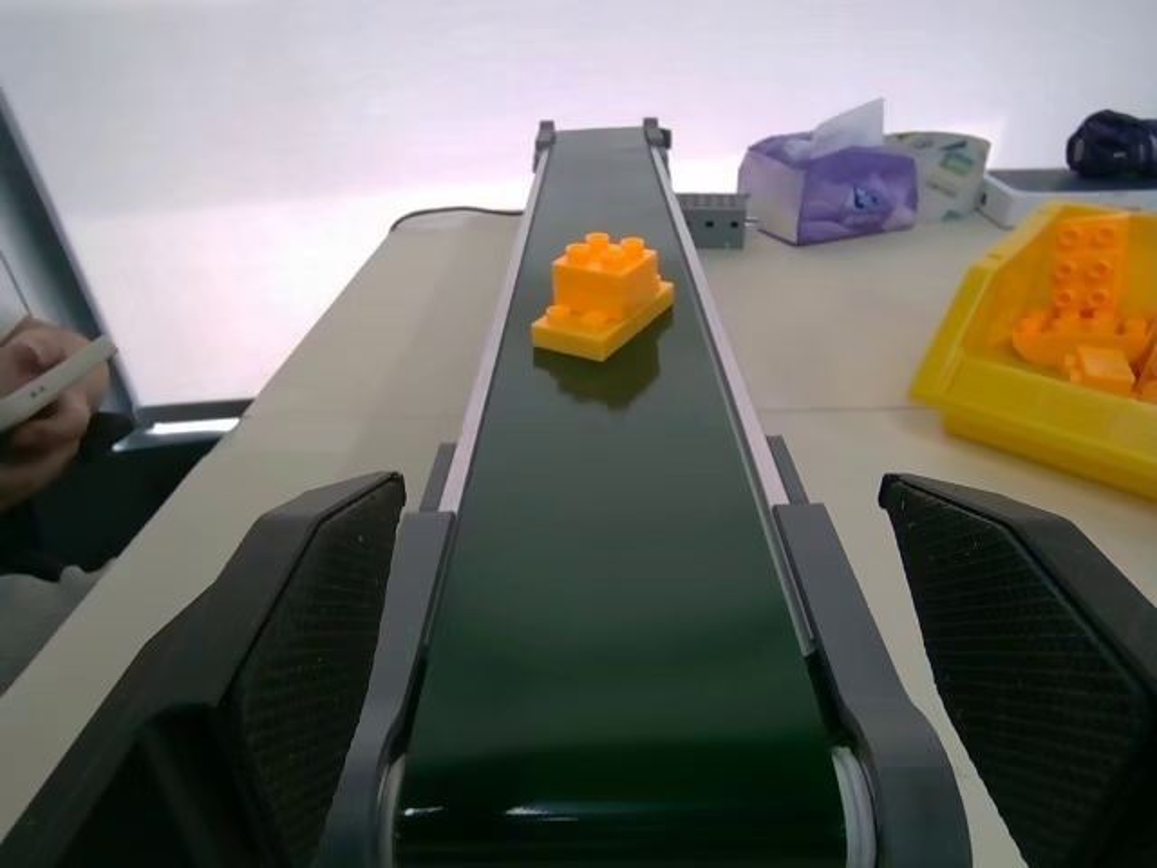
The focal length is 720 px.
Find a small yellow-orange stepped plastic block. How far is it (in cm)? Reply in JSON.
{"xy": [611, 293], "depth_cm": 25.8}
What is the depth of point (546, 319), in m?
0.267
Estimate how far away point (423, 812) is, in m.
0.118
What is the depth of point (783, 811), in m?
0.115
